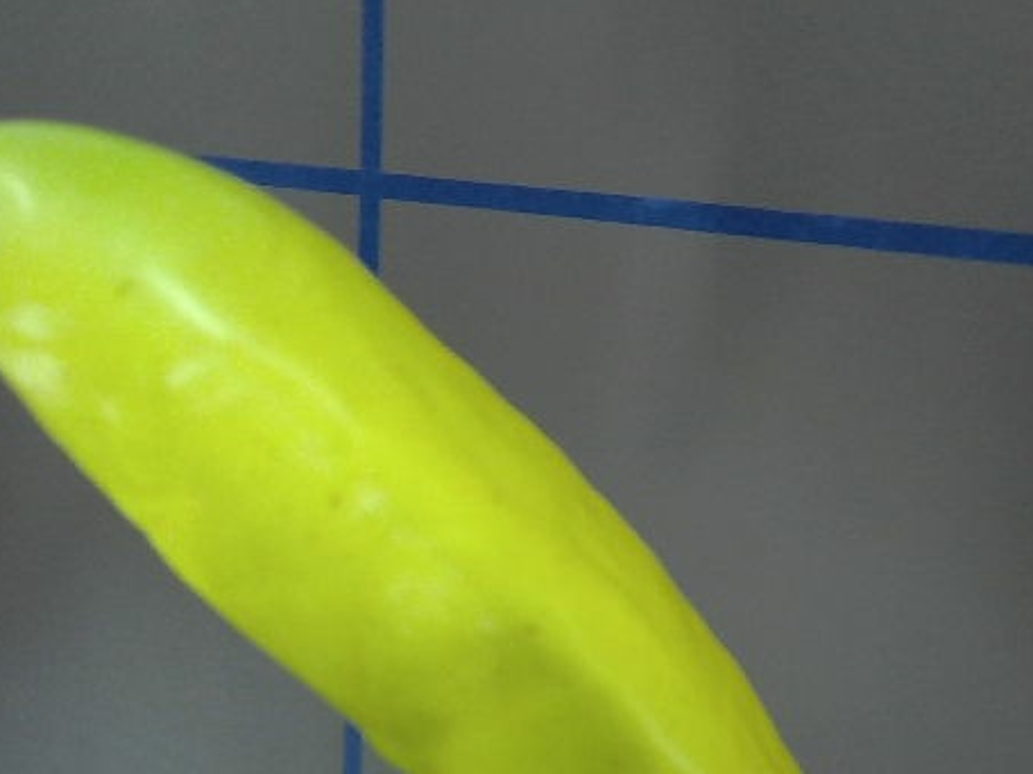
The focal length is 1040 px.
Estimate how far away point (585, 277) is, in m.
0.401
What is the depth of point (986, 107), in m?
0.338
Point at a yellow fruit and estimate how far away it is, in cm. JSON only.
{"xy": [329, 476], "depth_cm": 10.3}
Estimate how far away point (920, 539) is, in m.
0.373
